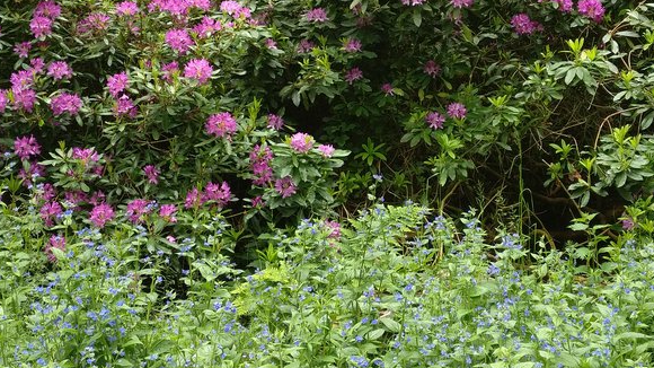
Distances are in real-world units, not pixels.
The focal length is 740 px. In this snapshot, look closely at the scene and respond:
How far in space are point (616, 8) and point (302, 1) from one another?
6.81 ft

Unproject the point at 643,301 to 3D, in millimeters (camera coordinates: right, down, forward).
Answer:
(1136, 422, 2612)

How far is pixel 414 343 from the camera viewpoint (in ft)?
7.58

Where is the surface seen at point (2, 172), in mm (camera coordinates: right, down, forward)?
(-1729, -74, 4151)

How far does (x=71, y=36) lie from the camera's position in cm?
451

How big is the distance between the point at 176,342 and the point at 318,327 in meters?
0.50

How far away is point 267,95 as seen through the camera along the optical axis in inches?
186

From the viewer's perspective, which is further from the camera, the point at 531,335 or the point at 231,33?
the point at 231,33

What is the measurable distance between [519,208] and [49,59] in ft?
9.61

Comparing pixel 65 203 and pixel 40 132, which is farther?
pixel 40 132

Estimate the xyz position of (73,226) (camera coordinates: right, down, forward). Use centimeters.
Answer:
(-118, 19, 361)

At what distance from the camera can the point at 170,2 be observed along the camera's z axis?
449 centimetres

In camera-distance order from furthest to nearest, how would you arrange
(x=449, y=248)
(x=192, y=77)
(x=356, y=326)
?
(x=192, y=77)
(x=449, y=248)
(x=356, y=326)

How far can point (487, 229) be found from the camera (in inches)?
171

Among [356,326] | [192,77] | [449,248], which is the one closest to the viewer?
[356,326]

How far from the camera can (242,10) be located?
4.42 m

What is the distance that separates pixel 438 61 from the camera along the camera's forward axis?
4.66 m

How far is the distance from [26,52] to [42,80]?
0.24 meters

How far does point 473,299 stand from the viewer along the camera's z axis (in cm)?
270

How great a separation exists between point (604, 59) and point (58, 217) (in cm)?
319

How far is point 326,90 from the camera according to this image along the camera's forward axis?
439 cm

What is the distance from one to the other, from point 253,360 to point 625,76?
283cm
